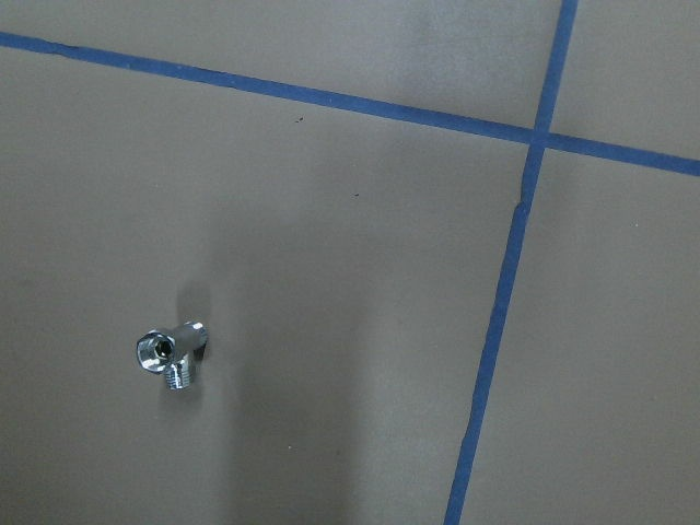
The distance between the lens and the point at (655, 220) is 327 millimeters.
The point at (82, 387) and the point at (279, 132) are 232 millimeters apart.
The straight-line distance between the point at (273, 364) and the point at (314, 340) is 33 millimeters.
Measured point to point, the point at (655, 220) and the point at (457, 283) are 133 millimeters apart.
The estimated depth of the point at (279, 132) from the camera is 348 millimeters.
